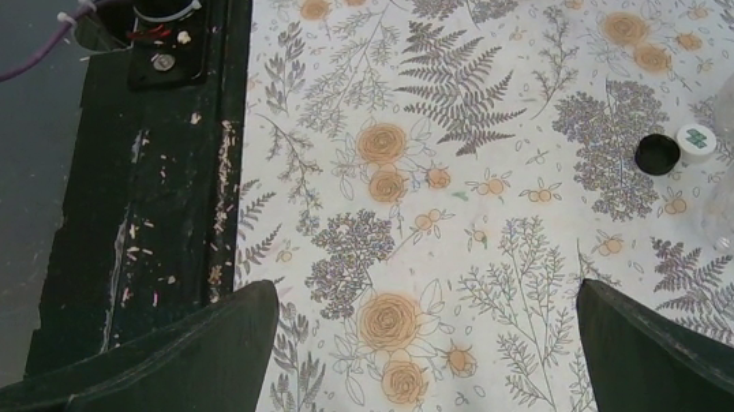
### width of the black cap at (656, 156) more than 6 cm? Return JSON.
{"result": false}

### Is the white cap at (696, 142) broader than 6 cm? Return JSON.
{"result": false}

